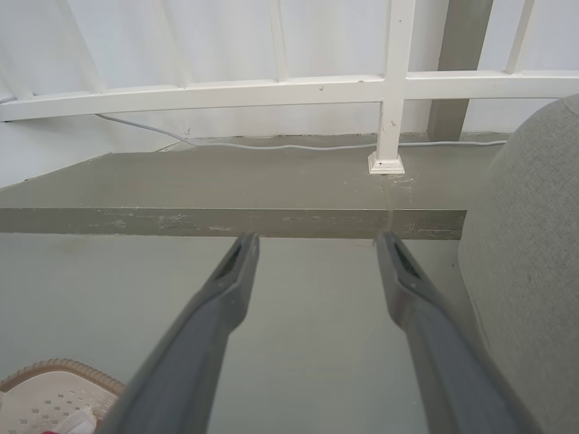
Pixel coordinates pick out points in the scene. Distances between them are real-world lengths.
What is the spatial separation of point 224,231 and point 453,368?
1.882ft

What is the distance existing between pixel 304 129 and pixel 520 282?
0.696 m

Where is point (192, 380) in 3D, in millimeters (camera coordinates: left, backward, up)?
(21, -63, -35)

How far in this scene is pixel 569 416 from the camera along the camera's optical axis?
0.546ft

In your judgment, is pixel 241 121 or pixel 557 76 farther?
pixel 241 121

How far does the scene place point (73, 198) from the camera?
2.191 ft

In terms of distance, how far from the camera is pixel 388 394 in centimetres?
35.6

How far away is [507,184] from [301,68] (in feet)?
2.016

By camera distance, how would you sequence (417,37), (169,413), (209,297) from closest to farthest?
(169,413)
(209,297)
(417,37)

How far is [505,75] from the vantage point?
0.475 meters

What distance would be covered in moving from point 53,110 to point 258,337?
64.4cm

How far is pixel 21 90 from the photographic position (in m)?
0.636

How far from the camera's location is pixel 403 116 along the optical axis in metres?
0.778

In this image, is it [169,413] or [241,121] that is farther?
[241,121]

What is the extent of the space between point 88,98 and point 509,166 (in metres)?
0.736

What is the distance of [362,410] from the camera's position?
0.349 metres

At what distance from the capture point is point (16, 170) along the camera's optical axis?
740 millimetres

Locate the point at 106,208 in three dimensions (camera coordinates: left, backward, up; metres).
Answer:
(0.375, -0.623, 0.017)

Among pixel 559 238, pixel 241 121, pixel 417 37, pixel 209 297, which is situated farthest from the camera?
pixel 241 121

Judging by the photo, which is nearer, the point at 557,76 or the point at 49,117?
the point at 557,76

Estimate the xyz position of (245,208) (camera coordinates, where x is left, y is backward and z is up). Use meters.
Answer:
(0.082, -0.567, 0.015)

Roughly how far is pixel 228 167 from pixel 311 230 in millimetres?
266

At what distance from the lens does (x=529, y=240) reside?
22.3 centimetres
